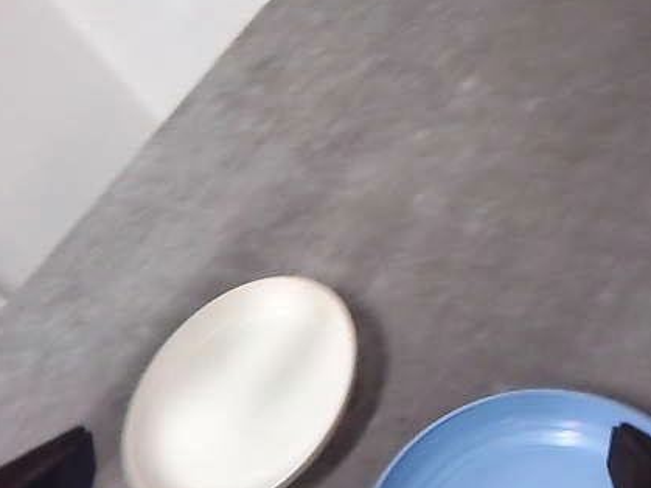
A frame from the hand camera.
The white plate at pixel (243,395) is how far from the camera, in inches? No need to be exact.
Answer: 21 inches
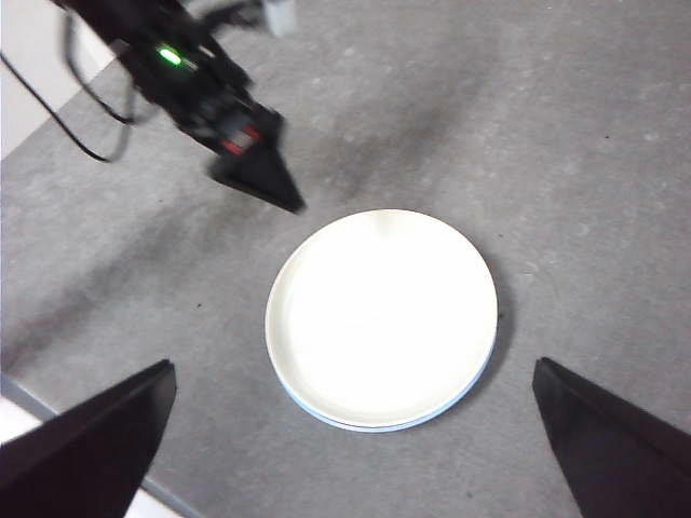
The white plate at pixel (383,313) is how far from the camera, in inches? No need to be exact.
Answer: 18 inches
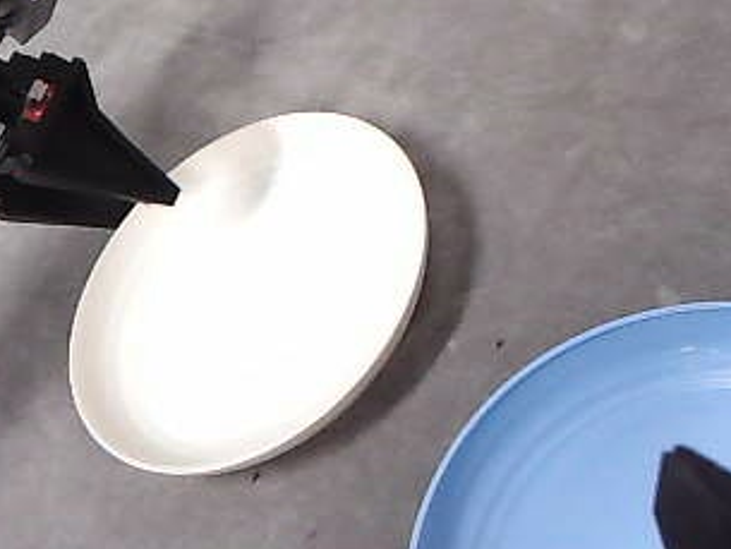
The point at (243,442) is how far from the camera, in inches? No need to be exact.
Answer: 19 inches
